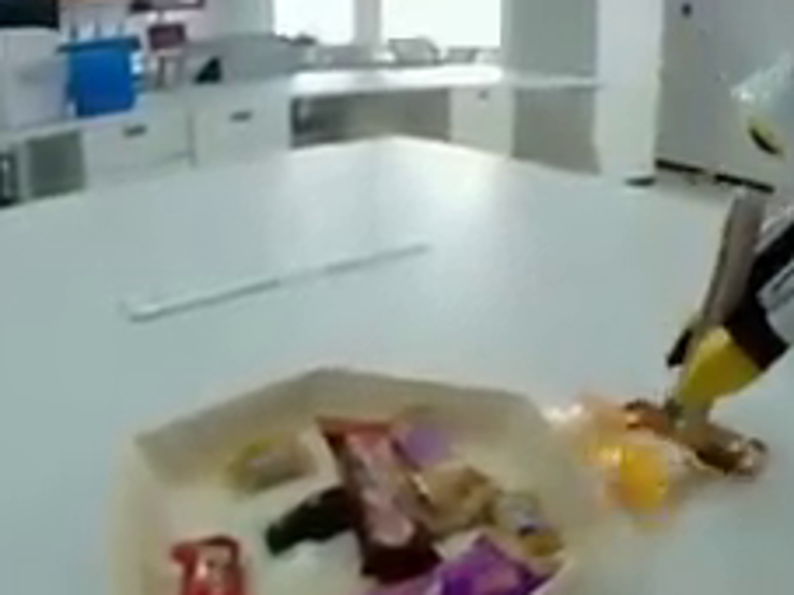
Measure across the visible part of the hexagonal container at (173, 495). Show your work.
Actual span: about 20.8 cm
Edge pixels: (119, 498), (600, 566)
Span in pixels = sqrt((600 - 119)^2 + (566 - 498)^2) = 486 px
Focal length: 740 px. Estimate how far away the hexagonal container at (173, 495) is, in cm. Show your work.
Distance from the camera = focal length * actual span / span in pixels = 740 * 20.8 / 486 = 31.7 cm
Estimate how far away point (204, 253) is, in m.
0.709
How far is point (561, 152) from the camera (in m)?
4.111
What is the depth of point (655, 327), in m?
0.544
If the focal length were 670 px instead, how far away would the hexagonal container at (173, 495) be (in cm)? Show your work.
Distance from the camera = focal length * actual span / span in pixels = 670 * 20.8 / 486 = 28.7 cm
